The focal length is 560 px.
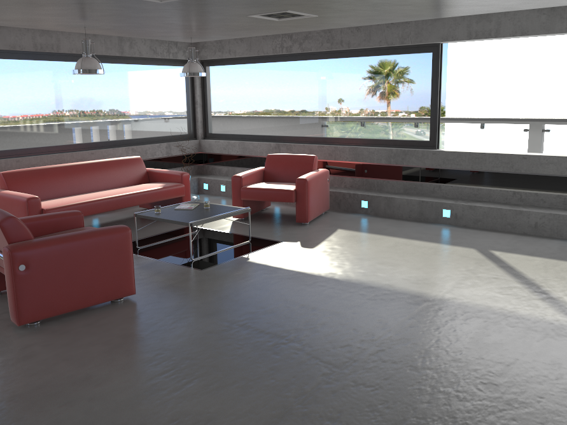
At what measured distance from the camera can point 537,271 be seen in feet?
18.6

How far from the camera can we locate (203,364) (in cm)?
381

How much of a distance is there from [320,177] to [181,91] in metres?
3.84

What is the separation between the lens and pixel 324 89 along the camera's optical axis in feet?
30.2

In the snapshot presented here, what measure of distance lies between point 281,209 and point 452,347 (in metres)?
5.23

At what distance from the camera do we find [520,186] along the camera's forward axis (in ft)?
24.5

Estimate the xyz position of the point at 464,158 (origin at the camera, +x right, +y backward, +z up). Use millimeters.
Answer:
(2513, -7846, 757)

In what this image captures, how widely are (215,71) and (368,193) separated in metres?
4.02

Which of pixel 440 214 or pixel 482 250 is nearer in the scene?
pixel 482 250

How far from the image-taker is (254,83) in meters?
10.1

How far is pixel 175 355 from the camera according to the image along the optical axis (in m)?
3.96

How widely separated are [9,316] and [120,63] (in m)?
5.71

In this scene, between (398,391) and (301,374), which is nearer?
(398,391)

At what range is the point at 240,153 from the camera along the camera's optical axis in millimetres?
10288

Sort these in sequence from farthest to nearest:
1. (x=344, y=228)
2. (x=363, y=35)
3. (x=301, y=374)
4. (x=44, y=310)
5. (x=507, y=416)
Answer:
(x=363, y=35) > (x=344, y=228) > (x=44, y=310) > (x=301, y=374) > (x=507, y=416)

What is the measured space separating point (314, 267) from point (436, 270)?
1249mm

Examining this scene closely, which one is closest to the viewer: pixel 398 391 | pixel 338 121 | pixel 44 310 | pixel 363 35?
pixel 398 391

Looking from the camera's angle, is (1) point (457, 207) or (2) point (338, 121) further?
(2) point (338, 121)

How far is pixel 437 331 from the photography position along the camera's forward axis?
4.28 metres

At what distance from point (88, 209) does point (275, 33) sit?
11.6ft

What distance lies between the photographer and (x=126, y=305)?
493 cm

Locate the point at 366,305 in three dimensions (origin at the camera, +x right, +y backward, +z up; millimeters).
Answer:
(713, -4841, -792)

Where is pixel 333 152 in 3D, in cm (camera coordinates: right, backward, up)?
(80, -910, 97)
